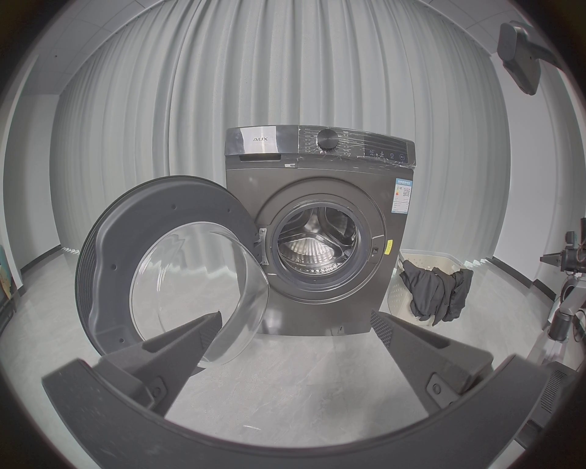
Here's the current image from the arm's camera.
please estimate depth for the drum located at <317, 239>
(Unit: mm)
822 millimeters
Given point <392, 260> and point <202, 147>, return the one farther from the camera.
point <202, 147>
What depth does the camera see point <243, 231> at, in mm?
399 millimeters
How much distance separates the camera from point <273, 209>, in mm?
482 millimeters
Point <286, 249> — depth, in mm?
833 millimeters
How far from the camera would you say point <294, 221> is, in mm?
764 millimeters
